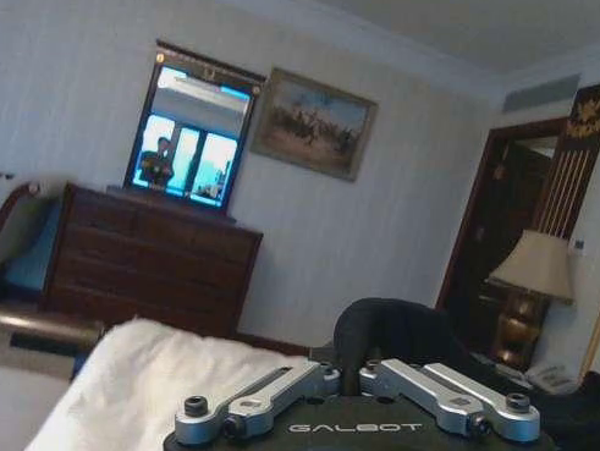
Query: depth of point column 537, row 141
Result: approx. 3.30 metres
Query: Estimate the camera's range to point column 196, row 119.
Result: approx. 3.31 metres
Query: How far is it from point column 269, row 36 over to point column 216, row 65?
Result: approx. 0.43 metres
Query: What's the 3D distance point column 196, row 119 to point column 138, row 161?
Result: approx. 0.48 metres
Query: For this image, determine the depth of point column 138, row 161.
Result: approx. 3.26 metres
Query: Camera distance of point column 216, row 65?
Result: approx. 3.28 metres
